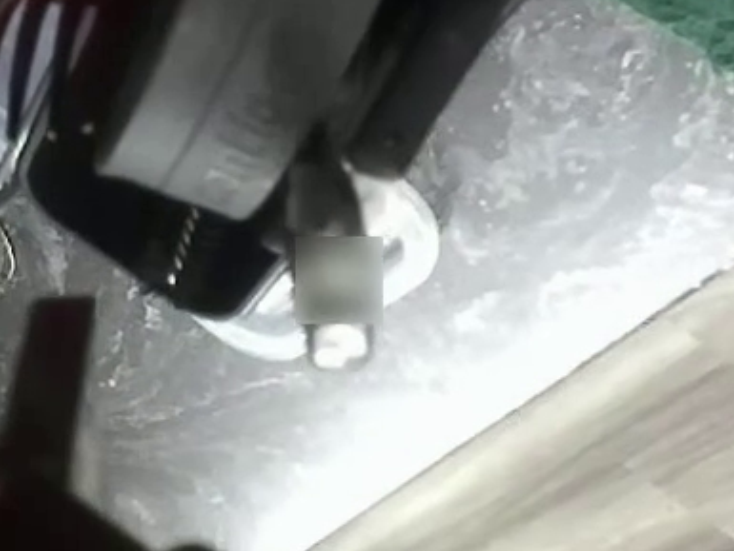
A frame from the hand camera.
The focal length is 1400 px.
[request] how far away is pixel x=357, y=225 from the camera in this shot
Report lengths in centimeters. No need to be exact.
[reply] 18 centimeters
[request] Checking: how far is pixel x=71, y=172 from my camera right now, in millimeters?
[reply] 314 millimeters
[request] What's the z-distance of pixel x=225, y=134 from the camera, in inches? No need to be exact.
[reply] 7 inches
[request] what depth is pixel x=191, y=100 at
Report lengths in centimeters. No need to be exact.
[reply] 17 centimeters
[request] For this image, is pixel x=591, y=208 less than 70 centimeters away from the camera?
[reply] yes
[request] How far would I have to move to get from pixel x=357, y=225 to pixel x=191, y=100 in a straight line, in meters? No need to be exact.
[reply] 0.03 meters
